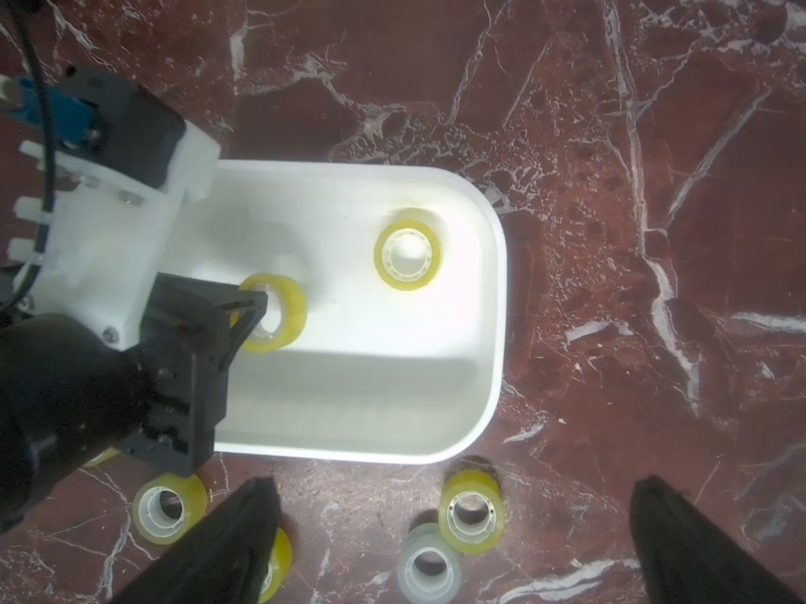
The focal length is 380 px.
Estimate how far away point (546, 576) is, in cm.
28.6
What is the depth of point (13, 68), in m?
0.301
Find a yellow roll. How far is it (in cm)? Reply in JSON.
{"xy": [469, 539], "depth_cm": 27.2}
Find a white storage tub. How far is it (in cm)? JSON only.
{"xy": [384, 383], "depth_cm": 28.4}
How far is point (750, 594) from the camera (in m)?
0.061
